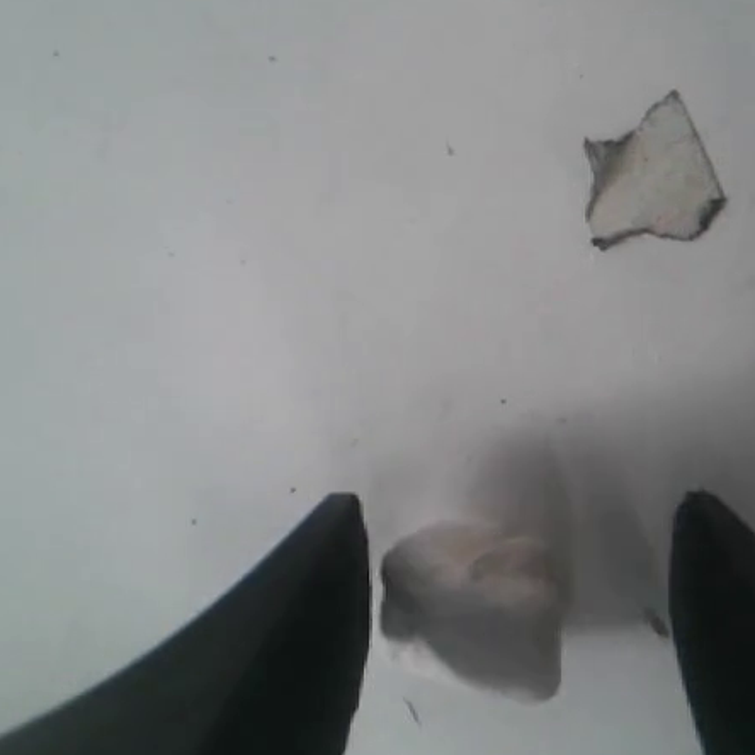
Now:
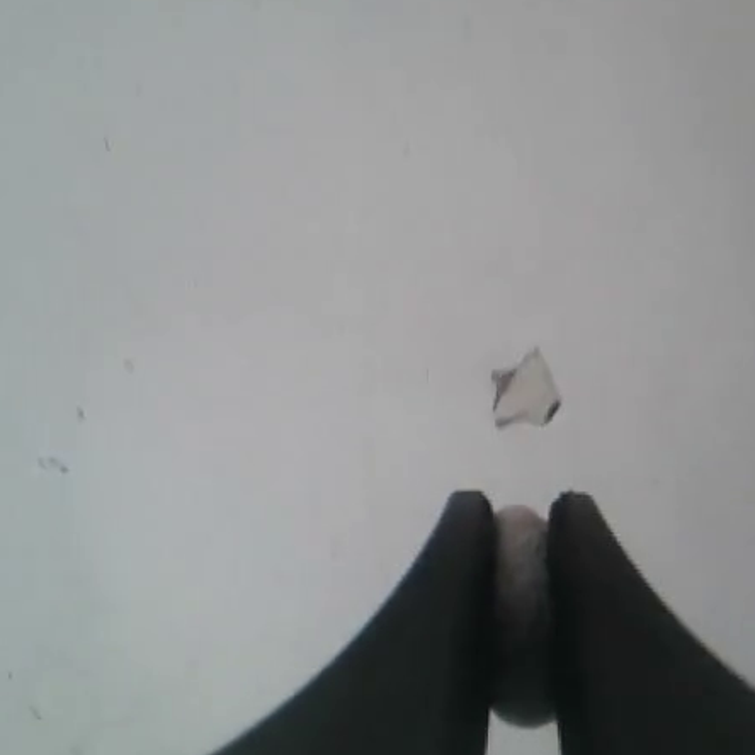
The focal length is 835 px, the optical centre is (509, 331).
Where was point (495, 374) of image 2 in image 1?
[591, 145]
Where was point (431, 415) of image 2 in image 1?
[469, 230]
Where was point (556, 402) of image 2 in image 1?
[717, 196]
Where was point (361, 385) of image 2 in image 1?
[332, 174]
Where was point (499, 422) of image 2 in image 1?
[599, 241]
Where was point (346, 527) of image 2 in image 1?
[323, 439]
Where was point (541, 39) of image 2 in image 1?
out of view
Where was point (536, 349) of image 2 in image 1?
[674, 93]
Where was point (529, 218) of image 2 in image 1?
out of view
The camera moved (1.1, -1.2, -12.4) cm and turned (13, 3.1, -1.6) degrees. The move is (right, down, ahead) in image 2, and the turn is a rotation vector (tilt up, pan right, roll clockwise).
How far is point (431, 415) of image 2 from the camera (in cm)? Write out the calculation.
Same point in image 1: (469, 230)
Lens distortion: small
Corrected for the turn = (469, 230) rotated by (-13, -3.1, 1.6) degrees = (424, 419)
Parallax in x = 424 − 431 = -7 px, too small to triangulate
Estimated depth ≈ 25.8 cm
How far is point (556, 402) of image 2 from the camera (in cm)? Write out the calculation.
Same point in image 1: (717, 196)
Lens distortion: small
Corrected for the turn = (717, 196) rotated by (-13, -3.1, 1.6) degrees = (669, 392)
Parallax in x = 669 − 556 = 113 px
Pixels from centre = 669 − 509 = 160 px
Depth = (focal length × move right − pixels from centre × move ahead) / parallax = (835 × 1.1 − 160 × (-12.4)) / 113 = (918.5 − (-1984)) / 113 = 2902.5 / 113 = 25.7 cm
